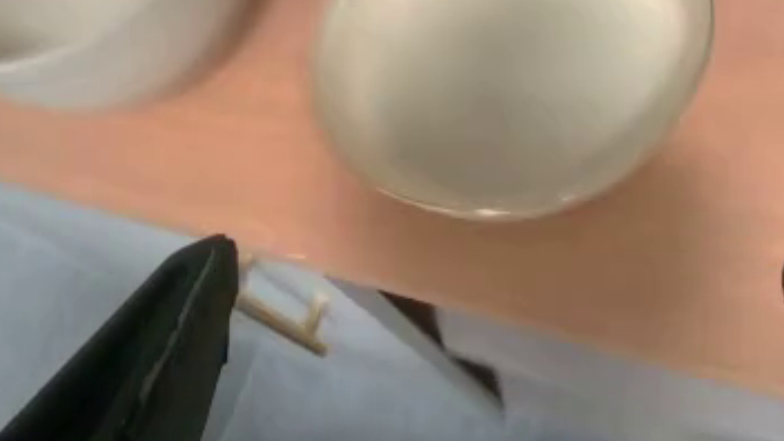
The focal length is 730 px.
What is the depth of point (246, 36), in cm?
34.3
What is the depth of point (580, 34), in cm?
30.3
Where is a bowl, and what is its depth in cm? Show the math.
Pixel: (517, 34)
Opposite edges: (317, 50), (709, 50)
Span in pixels = 709 - 317 = 392 px
True span ≈ 15.8 cm
Distance = focal length × true span / span in pixels = 730 × 15.8 / 392 = 29.4 cm
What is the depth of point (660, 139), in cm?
27.1
